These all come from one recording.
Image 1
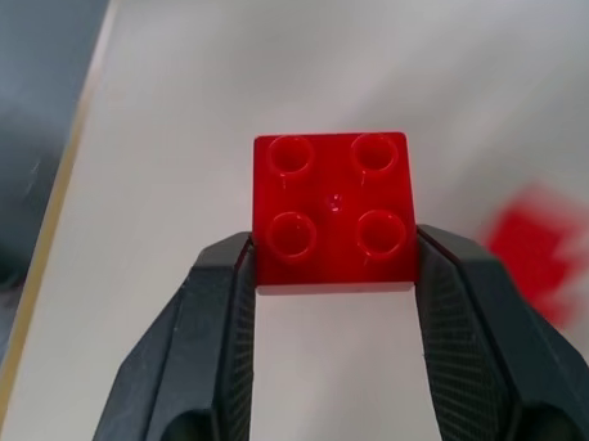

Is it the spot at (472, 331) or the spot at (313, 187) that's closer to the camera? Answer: That's the spot at (472, 331).
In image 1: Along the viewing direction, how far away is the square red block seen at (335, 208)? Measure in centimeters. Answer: Close to 9.4 centimetres.
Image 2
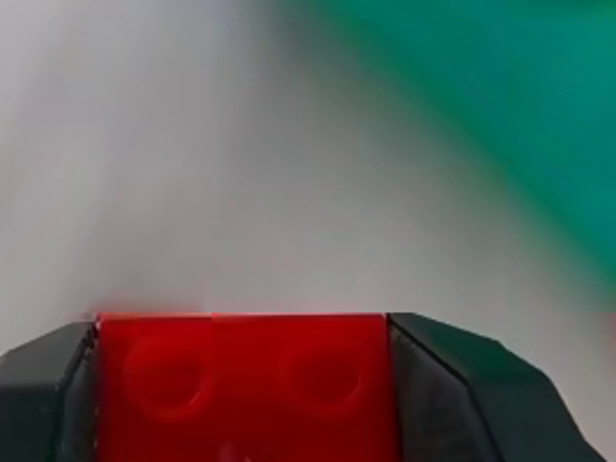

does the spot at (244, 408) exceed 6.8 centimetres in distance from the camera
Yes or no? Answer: Yes
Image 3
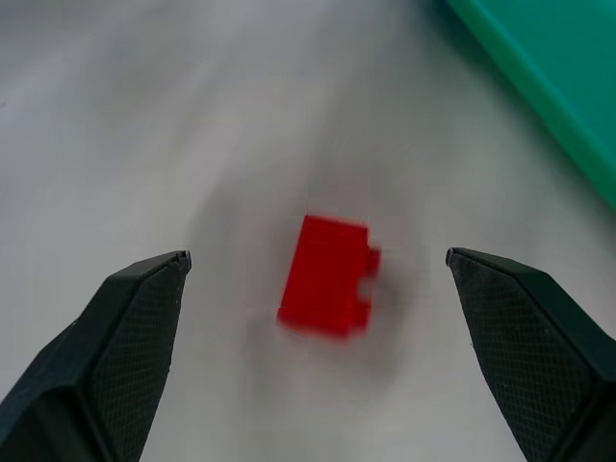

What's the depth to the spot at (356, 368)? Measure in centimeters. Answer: The spot at (356, 368) sits about 11.2 centimetres away.
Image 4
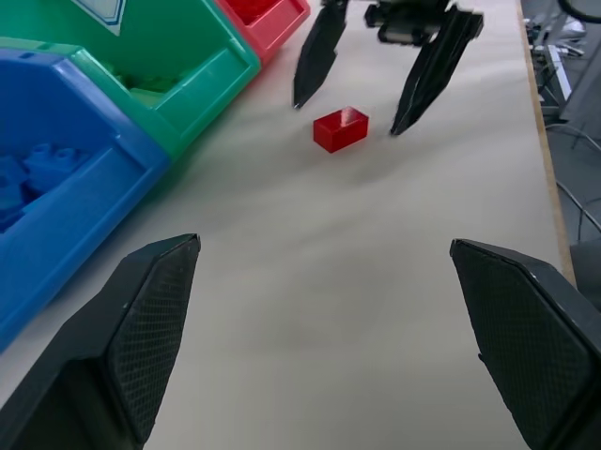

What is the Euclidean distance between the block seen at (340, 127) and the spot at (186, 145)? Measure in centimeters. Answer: Roughly 9.3 centimetres in a straight line.
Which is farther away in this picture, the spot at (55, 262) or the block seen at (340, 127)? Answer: I'd go with the block seen at (340, 127).
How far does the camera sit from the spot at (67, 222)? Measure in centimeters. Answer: Close to 14.9 centimetres.
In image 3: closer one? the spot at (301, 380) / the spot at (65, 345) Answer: It looks like the spot at (65, 345) is nearer.
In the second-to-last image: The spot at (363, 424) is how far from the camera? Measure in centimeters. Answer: Estimated at 10.6 centimetres.
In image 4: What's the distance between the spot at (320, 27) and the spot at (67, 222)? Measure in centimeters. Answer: Best guess: 18.8 centimetres.
